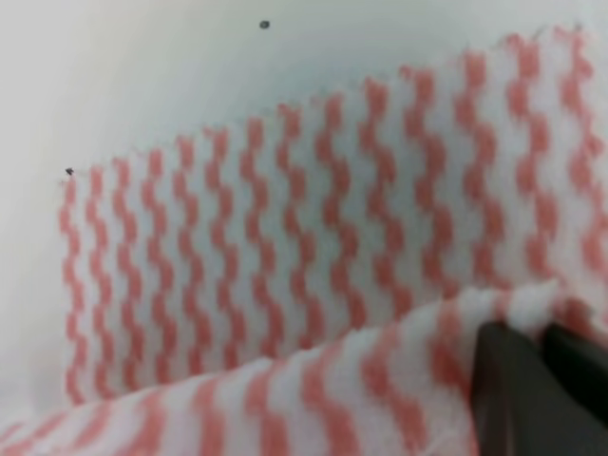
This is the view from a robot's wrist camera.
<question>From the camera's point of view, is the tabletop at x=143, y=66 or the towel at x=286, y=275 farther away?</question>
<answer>tabletop</answer>
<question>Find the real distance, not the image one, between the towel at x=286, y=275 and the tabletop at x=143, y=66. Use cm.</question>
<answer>10.5</answer>
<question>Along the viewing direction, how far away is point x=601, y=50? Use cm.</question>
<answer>15.9</answer>
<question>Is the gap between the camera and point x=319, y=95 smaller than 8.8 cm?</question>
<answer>No</answer>
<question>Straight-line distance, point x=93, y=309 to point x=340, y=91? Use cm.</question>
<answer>12.3</answer>
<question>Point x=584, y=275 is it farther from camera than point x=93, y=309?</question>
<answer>No</answer>
